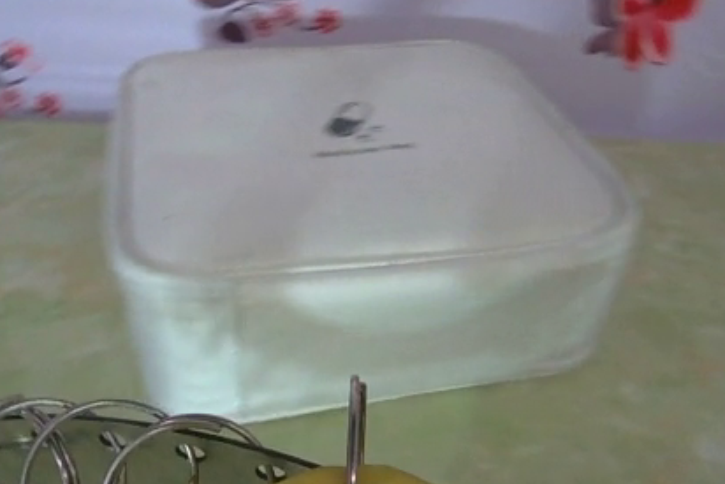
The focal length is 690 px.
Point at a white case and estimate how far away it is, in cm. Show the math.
Position in the image: (361, 199)
Edge pixels: (108, 244), (638, 209)
Apparent size = sqrt((638 - 108)^2 + (244 - 209)^2) = 531 px
Physical size ≈ 25.1 cm
Distance from the camera = focal length * physical size / apparent size = 690 * 25.1 / 531 = 32.6 cm
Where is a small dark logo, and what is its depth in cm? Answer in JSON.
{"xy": [347, 118], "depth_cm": 38.9}
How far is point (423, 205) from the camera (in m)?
0.33
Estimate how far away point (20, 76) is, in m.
0.57
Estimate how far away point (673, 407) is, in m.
0.36
